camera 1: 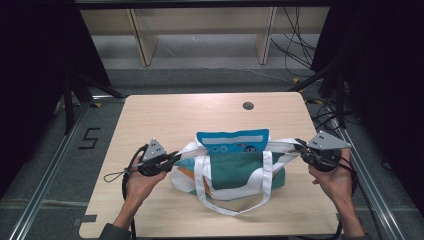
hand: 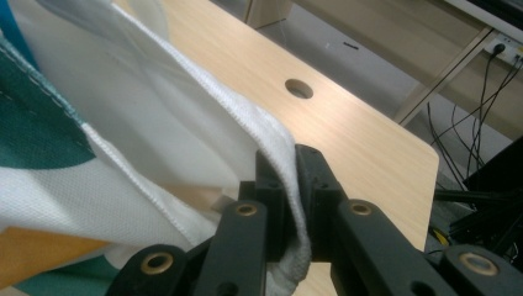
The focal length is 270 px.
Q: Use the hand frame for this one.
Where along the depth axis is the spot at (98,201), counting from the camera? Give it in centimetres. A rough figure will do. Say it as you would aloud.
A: ten centimetres
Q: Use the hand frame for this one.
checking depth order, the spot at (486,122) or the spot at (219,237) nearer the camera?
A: the spot at (219,237)
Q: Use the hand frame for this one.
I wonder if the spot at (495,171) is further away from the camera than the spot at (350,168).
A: yes
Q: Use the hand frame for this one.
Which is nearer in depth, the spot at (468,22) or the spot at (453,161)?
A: the spot at (468,22)
